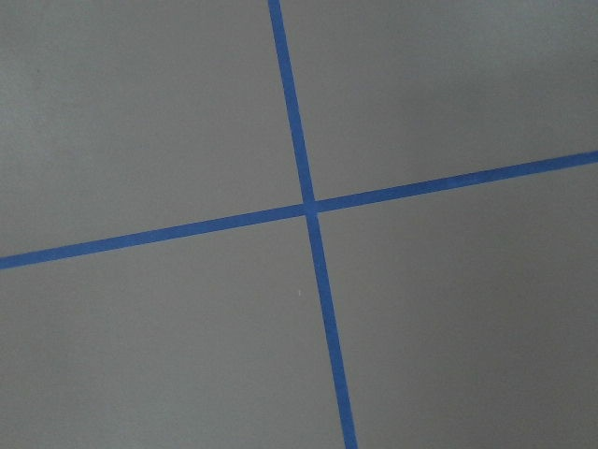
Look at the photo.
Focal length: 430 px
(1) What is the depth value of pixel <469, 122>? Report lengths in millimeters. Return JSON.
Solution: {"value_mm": 366}
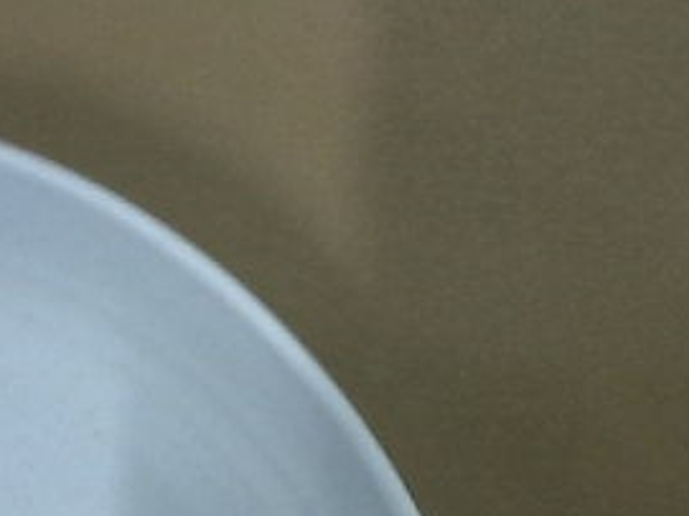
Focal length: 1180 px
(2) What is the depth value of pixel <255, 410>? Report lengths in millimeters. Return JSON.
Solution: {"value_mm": 174}
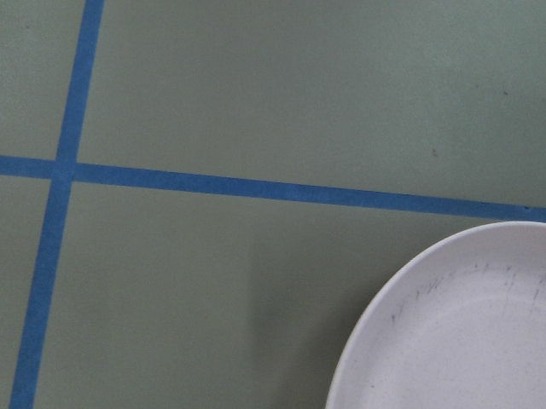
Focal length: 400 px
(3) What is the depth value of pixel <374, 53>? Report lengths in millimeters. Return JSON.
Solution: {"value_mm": 250}
